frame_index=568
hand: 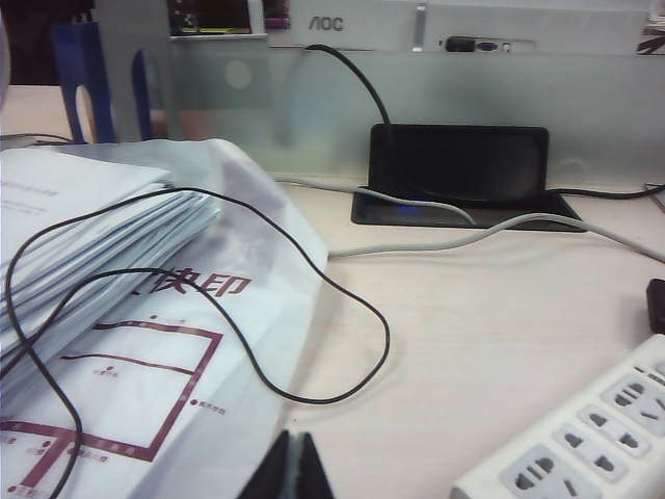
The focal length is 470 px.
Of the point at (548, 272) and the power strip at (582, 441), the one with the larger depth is the point at (548, 272).
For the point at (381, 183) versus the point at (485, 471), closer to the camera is the point at (485, 471).
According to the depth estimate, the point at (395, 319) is 38.5 centimeters from the camera.
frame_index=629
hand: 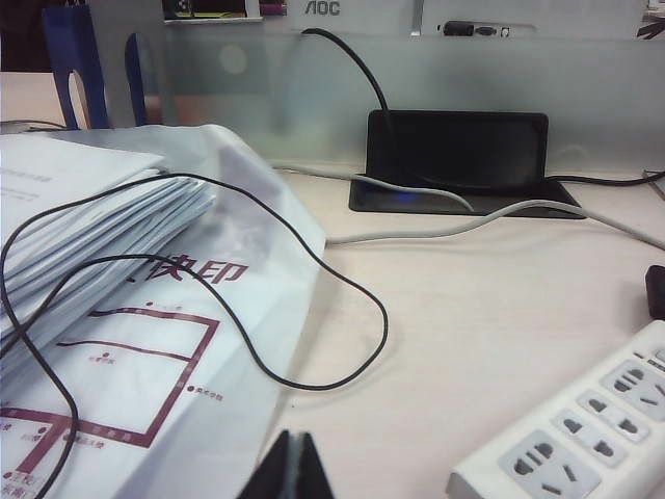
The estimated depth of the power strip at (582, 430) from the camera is 23.8 centimeters.
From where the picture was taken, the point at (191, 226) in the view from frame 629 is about 42.1 centimeters away.
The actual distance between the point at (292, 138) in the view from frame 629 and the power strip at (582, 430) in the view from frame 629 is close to 51.8 centimeters.
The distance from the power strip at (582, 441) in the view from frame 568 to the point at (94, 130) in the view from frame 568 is 51.2 centimeters.
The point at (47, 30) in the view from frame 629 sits 47.0 centimeters from the camera.
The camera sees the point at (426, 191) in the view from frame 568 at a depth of 60.6 centimeters.
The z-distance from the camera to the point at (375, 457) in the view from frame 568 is 27.2 centimeters.
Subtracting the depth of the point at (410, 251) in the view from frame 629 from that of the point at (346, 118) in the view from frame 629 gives 17.4 centimeters.
